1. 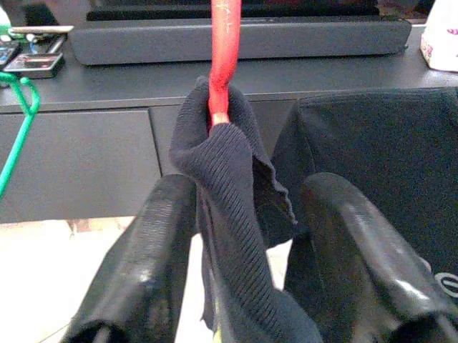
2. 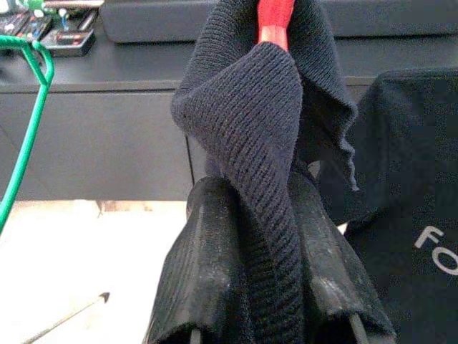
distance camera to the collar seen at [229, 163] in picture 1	0.08 m
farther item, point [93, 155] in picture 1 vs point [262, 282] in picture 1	point [93, 155] in picture 1
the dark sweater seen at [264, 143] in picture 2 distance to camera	0.06 m
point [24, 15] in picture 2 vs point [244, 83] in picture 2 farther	point [24, 15] in picture 2
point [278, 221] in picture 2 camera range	0.06 m
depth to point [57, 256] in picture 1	0.88 m
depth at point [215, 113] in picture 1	0.09 m
